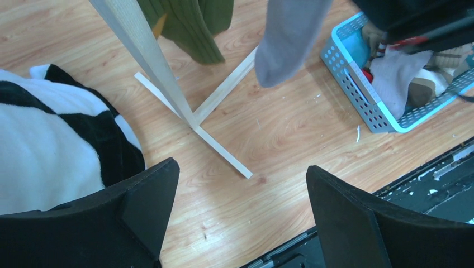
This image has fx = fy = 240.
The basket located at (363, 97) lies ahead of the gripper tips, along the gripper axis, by 24.6 centimeters.
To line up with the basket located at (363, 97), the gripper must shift right.
